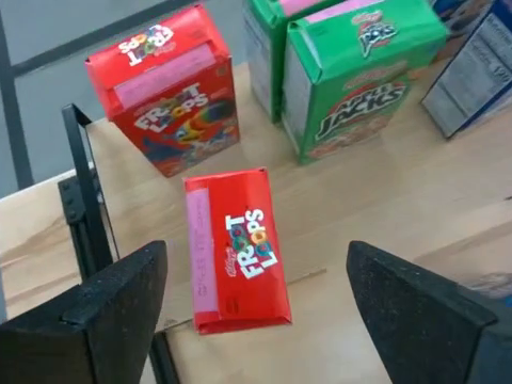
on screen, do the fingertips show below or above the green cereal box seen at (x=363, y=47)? Below.
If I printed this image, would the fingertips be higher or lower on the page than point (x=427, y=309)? Higher.
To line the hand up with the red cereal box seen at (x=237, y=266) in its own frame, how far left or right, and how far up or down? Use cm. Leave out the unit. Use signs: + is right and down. (-0.6, 2.4)
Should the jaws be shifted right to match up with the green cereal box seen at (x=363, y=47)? Yes.
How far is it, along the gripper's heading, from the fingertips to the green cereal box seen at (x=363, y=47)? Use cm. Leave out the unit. 9.0
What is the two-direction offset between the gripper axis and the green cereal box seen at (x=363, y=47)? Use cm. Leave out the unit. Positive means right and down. (5.7, -6.6)
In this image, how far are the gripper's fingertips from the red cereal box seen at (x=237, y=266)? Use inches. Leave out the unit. 1.6
